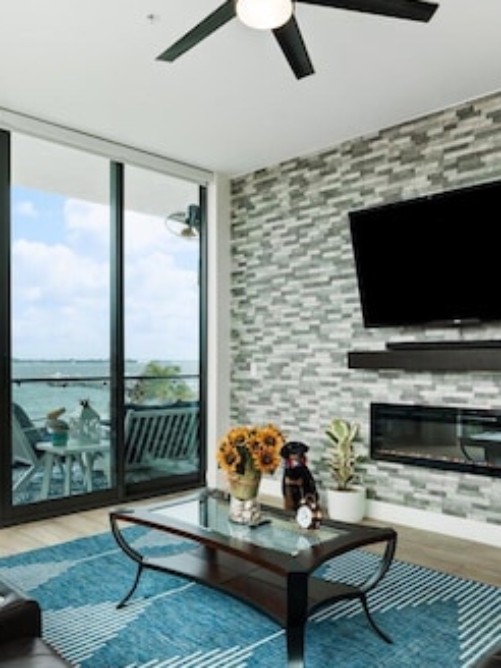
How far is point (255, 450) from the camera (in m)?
2.68
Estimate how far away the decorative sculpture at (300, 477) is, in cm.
276.8
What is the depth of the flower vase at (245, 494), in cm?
268.2
